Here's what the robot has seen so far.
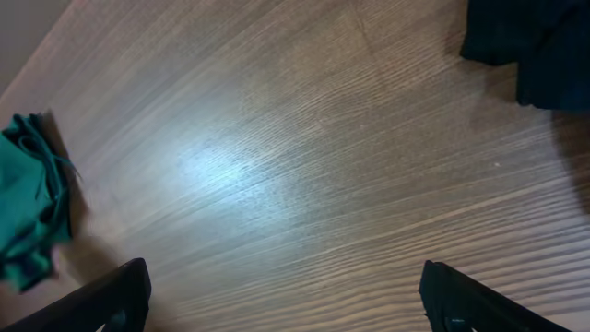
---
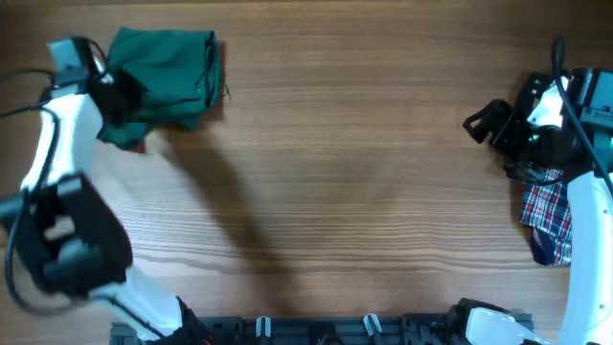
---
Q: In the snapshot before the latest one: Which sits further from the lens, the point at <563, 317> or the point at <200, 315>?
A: point at <200, 315>
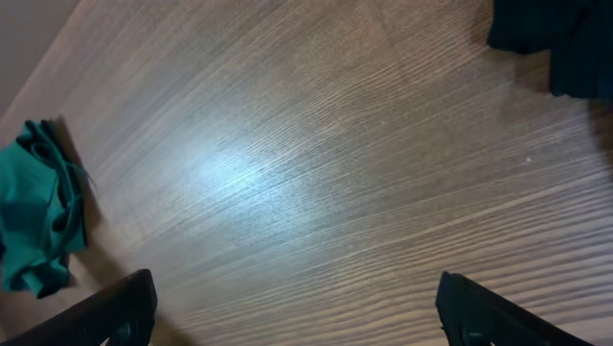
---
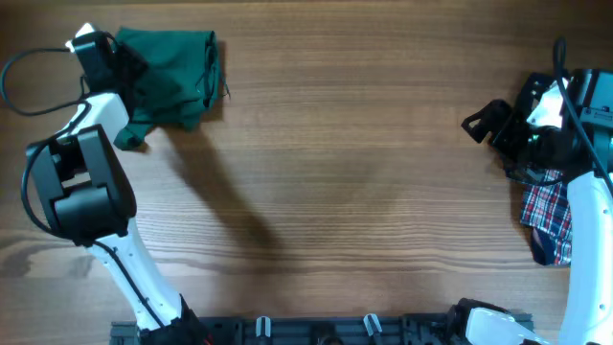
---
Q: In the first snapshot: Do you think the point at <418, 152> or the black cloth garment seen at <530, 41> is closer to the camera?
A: black cloth garment seen at <530, 41>
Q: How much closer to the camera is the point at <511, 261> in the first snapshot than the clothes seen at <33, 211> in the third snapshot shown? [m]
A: 0.307
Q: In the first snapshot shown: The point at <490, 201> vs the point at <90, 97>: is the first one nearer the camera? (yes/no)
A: yes
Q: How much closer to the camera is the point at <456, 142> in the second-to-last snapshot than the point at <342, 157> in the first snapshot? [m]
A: 0.043
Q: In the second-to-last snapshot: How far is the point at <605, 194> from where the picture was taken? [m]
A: 0.229
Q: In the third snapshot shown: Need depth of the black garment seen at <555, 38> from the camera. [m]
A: 0.205
